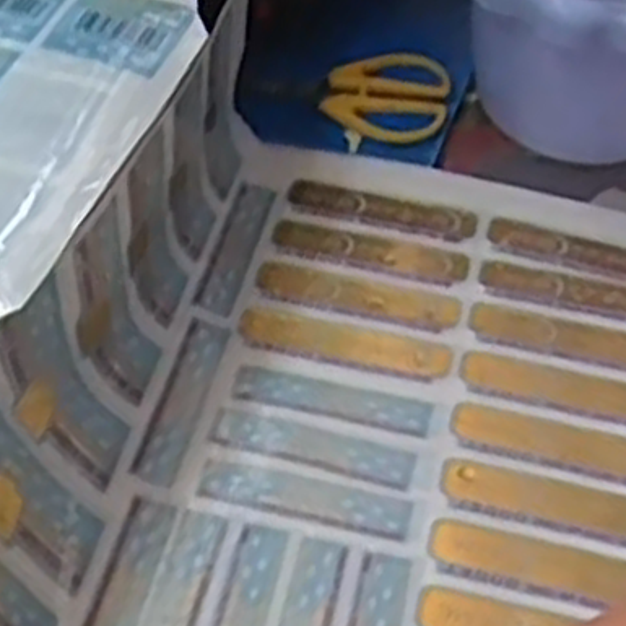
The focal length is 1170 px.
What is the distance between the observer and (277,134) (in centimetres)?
60.4

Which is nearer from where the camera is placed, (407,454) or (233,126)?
(407,454)

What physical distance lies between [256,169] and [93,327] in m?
0.159

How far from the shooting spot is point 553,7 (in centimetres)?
50.8

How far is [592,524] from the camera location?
467mm

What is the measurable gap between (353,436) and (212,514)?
68mm

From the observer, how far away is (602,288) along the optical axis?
55.0 centimetres

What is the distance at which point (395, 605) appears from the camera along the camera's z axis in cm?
44.4

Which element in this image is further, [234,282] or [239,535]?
[234,282]

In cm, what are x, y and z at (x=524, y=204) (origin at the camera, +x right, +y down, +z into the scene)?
(10.5, -5.4, 57.9)

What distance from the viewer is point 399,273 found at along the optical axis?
55.2 centimetres

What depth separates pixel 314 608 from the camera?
441mm

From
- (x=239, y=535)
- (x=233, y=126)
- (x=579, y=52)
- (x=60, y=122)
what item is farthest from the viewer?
(x=233, y=126)

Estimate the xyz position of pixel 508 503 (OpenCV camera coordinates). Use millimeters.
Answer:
(77, 75, 472)

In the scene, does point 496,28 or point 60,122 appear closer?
point 60,122

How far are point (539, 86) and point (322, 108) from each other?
0.375 ft

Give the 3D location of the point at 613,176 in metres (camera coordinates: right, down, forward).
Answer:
(0.155, -0.070, 0.602)

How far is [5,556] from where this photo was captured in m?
0.408

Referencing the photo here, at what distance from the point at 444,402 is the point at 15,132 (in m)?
0.212

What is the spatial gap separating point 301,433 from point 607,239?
19.0cm

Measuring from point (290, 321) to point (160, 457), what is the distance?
9.1cm

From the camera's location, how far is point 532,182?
0.587 m

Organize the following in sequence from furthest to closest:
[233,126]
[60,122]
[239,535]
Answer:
[233,126], [239,535], [60,122]
